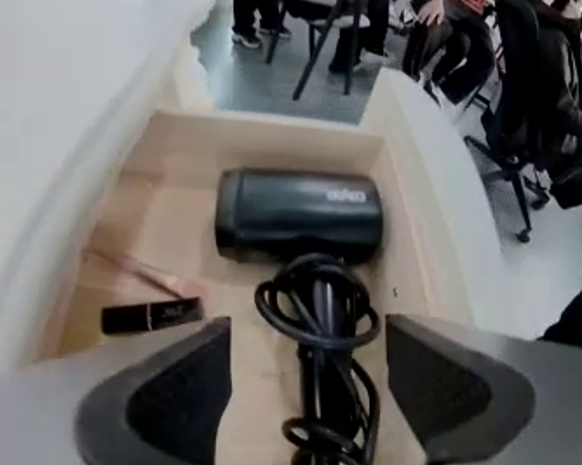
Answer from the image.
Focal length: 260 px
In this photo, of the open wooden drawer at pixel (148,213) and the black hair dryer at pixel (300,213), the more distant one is the open wooden drawer.
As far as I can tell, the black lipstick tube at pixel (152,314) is 18.0 centimetres from the camera.
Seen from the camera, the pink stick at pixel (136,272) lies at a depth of 20.2 centimetres.
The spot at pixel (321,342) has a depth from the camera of 14.9 centimetres.
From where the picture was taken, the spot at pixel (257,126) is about 19.7 centimetres away.
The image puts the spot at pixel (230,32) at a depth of 167.8 centimetres.
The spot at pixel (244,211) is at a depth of 17.4 centimetres.
